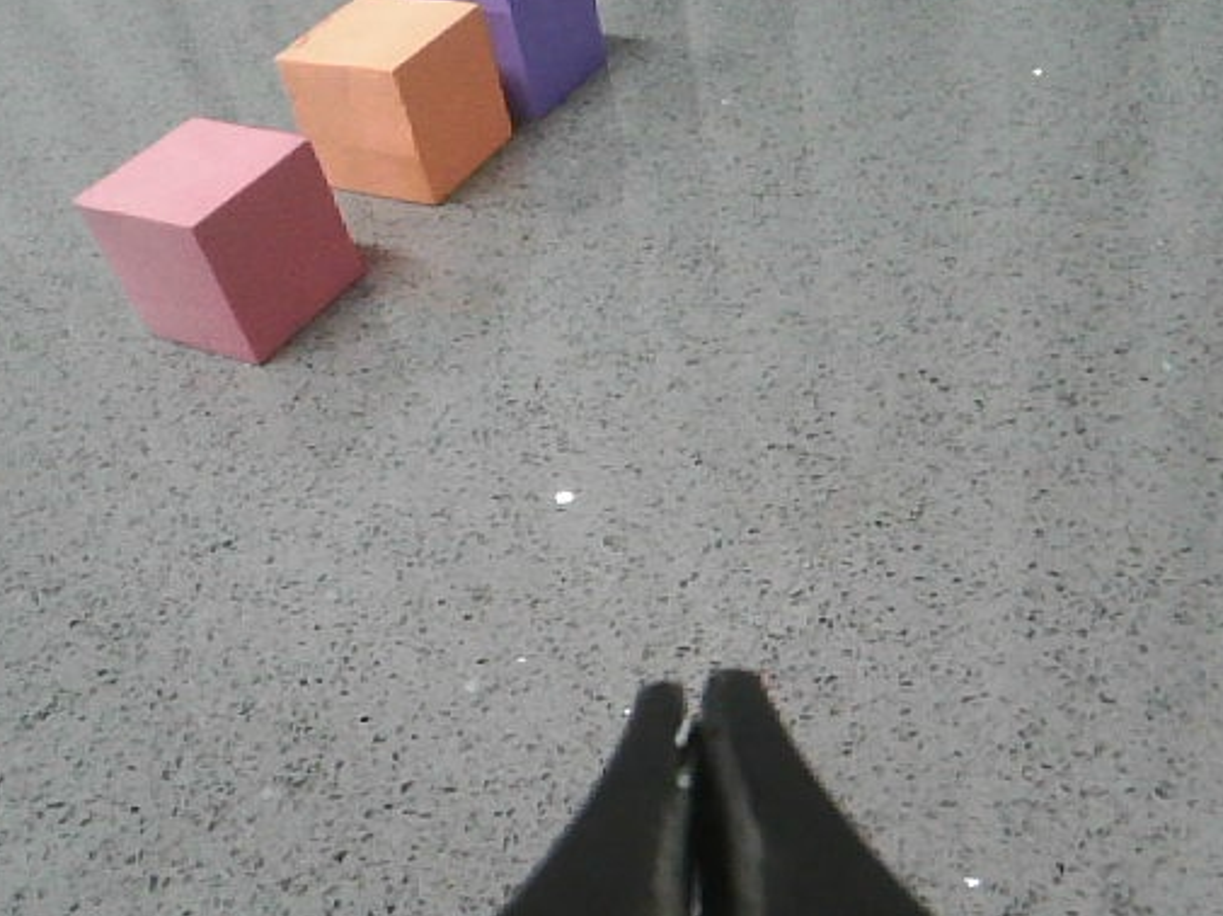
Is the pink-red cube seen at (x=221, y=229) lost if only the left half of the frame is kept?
no
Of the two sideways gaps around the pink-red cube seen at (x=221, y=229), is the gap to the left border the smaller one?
yes
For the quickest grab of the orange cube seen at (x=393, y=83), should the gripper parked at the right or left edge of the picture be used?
left
